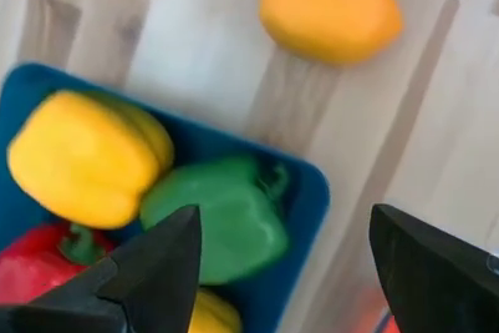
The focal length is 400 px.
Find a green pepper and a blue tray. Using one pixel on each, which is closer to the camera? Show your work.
Green pepper: pixel (224, 183), depth: about 21.8 cm
Blue tray: pixel (9, 213), depth: about 25.6 cm
Depths: 21.8 < 25.6
Closer: green pepper
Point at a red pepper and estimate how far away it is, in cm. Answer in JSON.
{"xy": [55, 250], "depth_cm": 24.7}
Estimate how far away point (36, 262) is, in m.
0.232
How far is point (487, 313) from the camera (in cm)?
6.1
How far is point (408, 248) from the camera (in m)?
0.085
